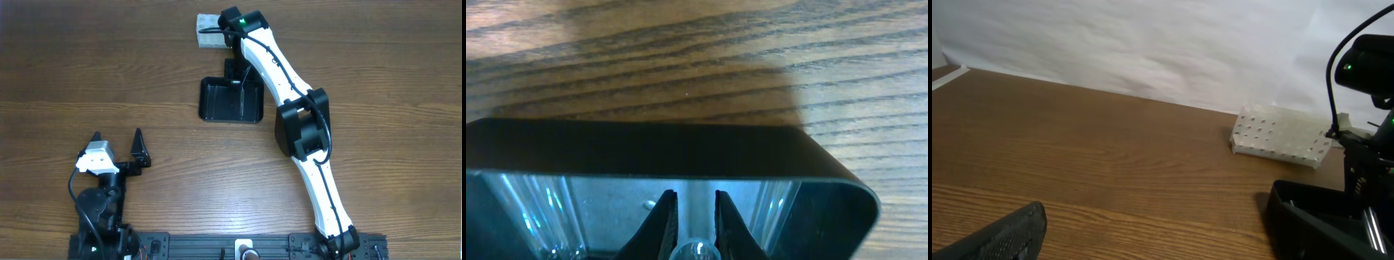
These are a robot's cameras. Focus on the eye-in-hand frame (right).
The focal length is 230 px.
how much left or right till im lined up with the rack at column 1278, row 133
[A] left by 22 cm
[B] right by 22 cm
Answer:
[B] right by 22 cm
